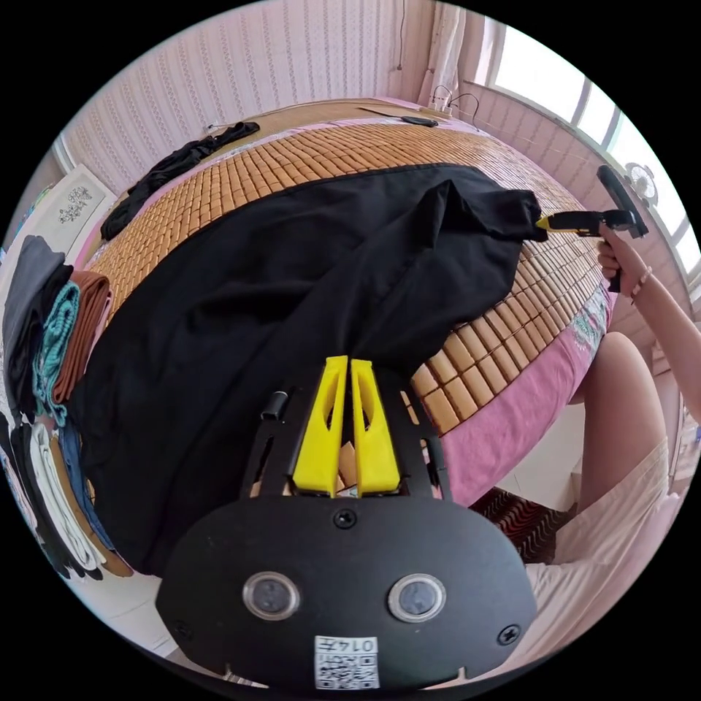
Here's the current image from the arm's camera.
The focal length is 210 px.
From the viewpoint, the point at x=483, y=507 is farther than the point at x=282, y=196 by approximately 5 in.
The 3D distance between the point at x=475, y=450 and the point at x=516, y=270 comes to 11 in.
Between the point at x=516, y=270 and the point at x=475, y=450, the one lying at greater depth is the point at x=516, y=270.
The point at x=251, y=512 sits 2 in from the camera.
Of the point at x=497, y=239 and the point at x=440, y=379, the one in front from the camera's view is the point at x=440, y=379.
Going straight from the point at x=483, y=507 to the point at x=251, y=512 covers 25 in.
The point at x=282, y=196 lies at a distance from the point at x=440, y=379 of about 15 in.
